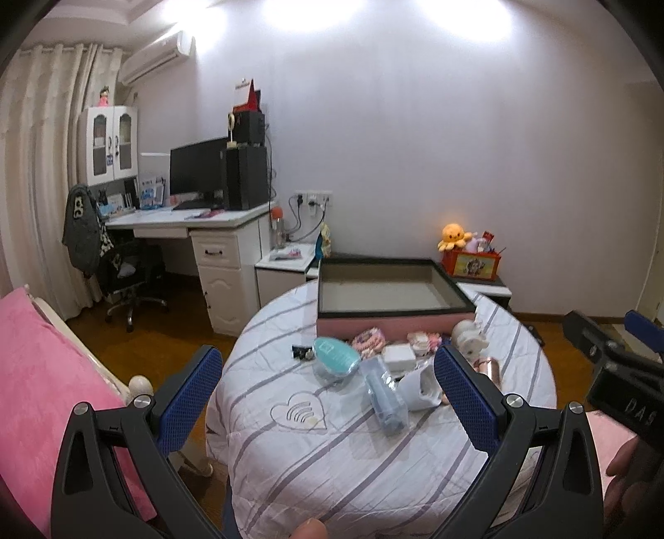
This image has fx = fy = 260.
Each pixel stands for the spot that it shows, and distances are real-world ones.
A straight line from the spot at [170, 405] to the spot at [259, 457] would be 227 millimetres long.
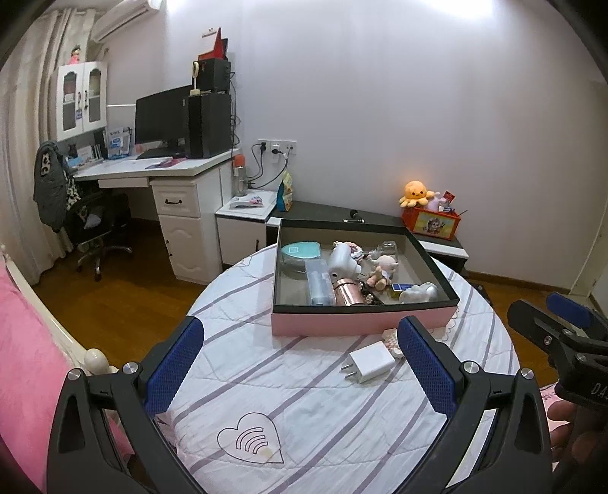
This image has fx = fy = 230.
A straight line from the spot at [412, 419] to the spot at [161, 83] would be 2090 millimetres long.
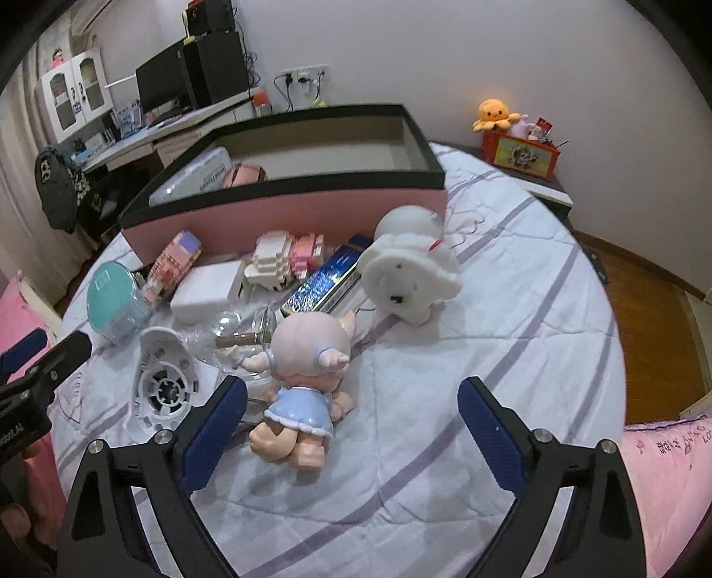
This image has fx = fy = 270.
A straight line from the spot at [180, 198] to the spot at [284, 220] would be 87 millimetres long.
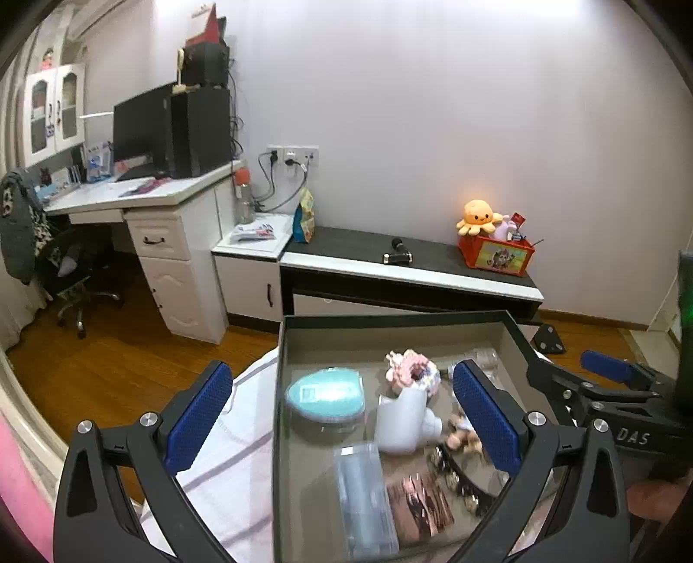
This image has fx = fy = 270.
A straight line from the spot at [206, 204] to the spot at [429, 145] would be 972 millimetres long.
